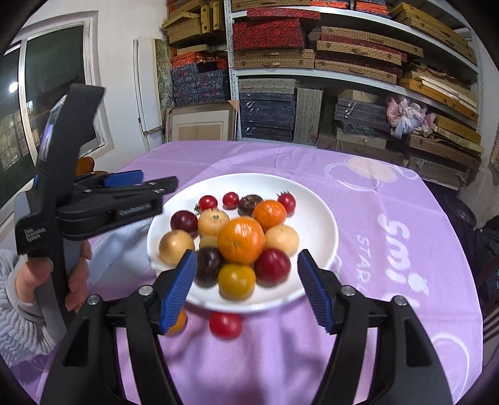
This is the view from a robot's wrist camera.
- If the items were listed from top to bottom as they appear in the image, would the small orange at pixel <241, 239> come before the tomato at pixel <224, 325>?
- yes
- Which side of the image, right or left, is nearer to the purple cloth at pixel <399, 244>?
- right
